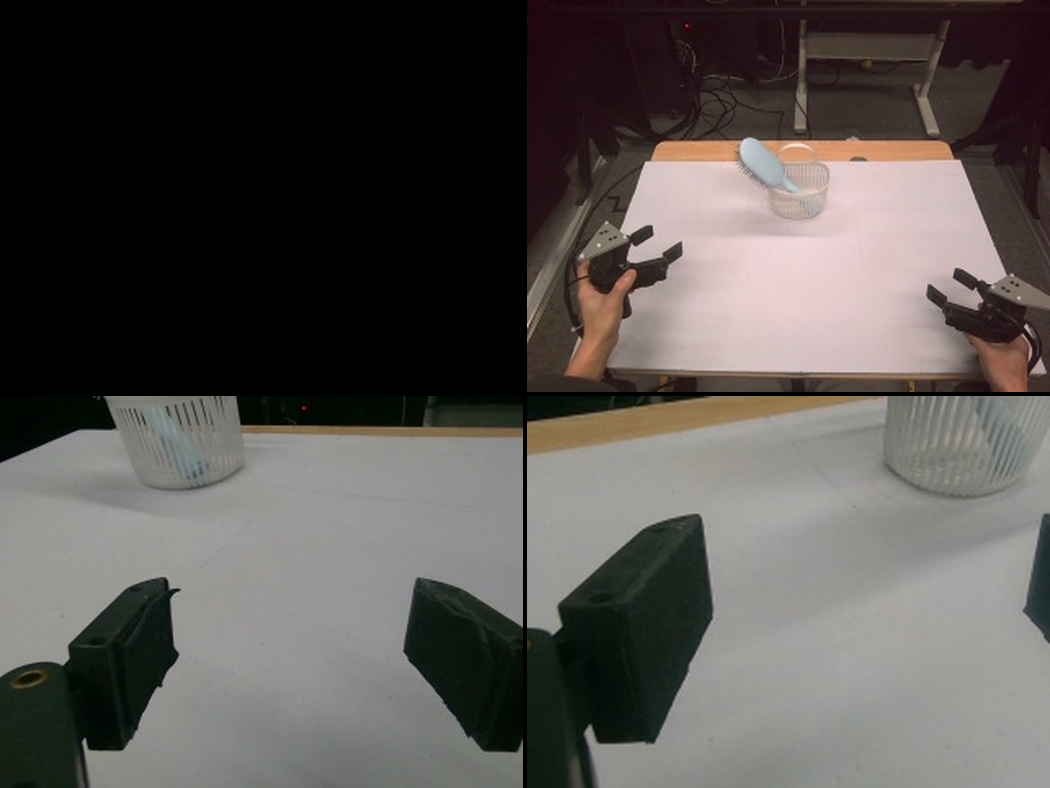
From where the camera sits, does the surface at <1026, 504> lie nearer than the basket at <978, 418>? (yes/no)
no

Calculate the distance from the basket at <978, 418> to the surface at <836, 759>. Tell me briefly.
The distance of the basket at <978, 418> from the surface at <836, 759> is about 22.9 centimeters.

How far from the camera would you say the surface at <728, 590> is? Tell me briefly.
The surface at <728, 590> is at a depth of 26.5 centimeters.

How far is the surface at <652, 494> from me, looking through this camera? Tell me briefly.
Along the camera's viewing axis, the surface at <652, 494> is 32.8 centimeters out.

